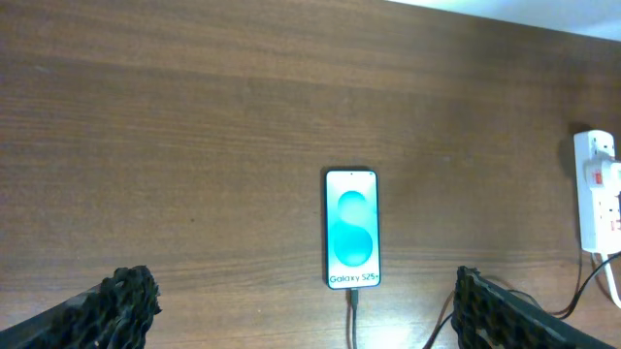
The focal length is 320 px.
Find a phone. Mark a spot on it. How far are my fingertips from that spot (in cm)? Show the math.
Where the fingertips would meet: pixel (307, 286), depth ≈ 9.5 cm
Phone: pixel (352, 212), depth ≈ 42.9 cm
Ahead = object depth - fingertip depth = 42.9 - 9.5 = 33.4 cm
Right of the fingertips ≈ 5.7 cm
Down from the fingertips ≈ 1.7 cm
Total distance = sqrt(ahead^2 + right^2 + down^2) = sqrt(33.4^2 + 5.7^2 + 1.7^2) = 33.9 cm
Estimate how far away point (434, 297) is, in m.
0.456
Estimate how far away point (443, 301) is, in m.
0.459
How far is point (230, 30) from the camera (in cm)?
42.5
